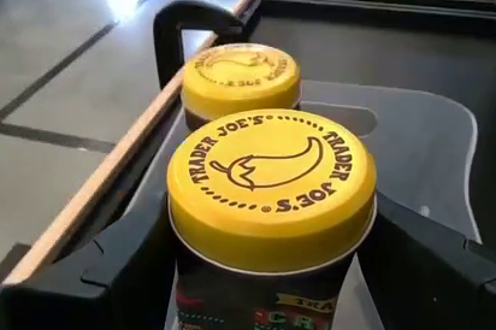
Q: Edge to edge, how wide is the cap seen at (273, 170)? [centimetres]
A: Around 4.4 centimetres across.
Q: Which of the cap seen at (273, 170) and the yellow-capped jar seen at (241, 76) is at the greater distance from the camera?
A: The farther one is the yellow-capped jar.
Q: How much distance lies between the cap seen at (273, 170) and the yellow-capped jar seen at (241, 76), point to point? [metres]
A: ~0.072 metres
